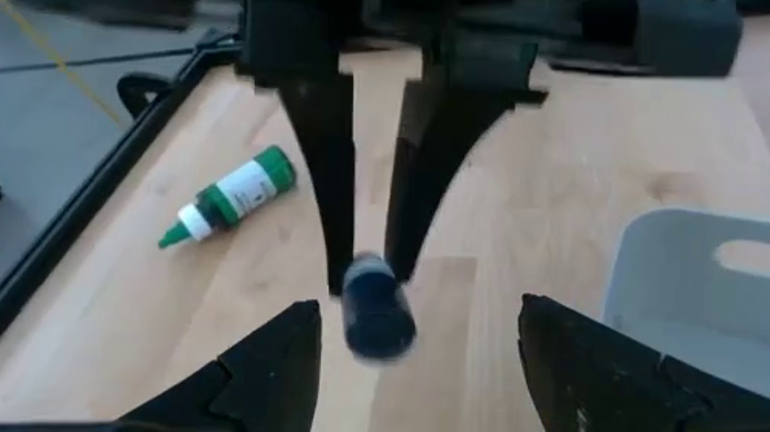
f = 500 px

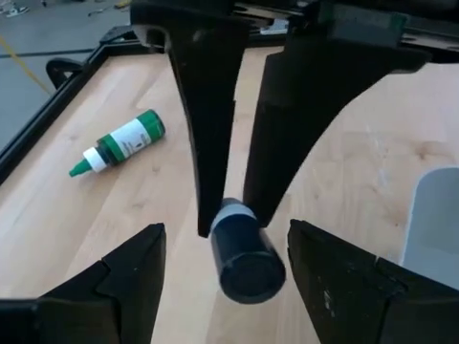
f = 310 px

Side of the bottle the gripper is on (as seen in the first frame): right
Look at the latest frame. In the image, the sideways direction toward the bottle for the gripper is left.
